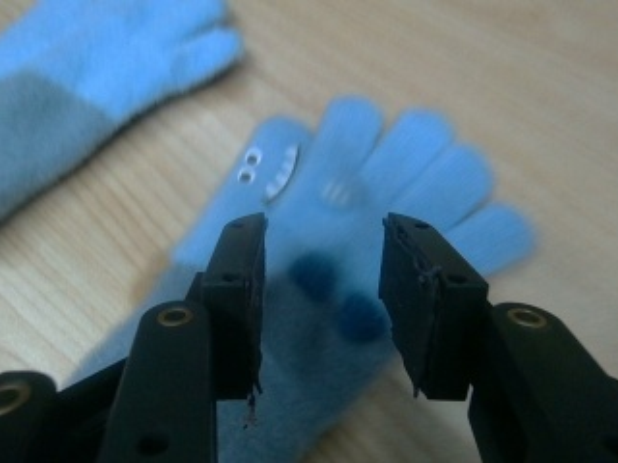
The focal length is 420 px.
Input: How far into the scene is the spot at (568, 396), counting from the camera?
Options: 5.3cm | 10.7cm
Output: 5.3cm
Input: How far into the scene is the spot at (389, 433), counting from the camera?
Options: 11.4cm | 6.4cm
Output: 11.4cm
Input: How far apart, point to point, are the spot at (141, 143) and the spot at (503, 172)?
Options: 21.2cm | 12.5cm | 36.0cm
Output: 12.5cm
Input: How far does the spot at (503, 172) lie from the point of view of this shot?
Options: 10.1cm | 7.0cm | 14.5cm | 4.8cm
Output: 14.5cm
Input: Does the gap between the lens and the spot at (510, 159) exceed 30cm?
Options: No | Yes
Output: No
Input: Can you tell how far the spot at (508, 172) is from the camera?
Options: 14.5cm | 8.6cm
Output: 14.5cm
